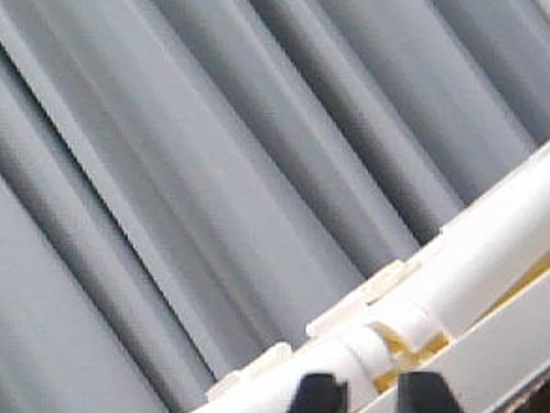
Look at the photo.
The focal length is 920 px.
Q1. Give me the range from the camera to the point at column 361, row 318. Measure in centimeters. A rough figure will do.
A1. Approx. 36 cm.

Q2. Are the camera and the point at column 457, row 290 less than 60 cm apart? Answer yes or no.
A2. Yes.

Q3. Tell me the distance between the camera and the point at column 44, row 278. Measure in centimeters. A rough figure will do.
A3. Approx. 83 cm.

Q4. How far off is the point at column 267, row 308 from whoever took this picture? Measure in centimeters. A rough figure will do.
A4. Approx. 89 cm.

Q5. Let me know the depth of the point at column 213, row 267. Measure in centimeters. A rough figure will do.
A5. Approx. 89 cm.

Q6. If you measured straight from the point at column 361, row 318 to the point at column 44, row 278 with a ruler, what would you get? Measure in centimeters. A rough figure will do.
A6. Approx. 52 cm.

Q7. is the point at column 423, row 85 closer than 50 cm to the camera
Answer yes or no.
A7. No.

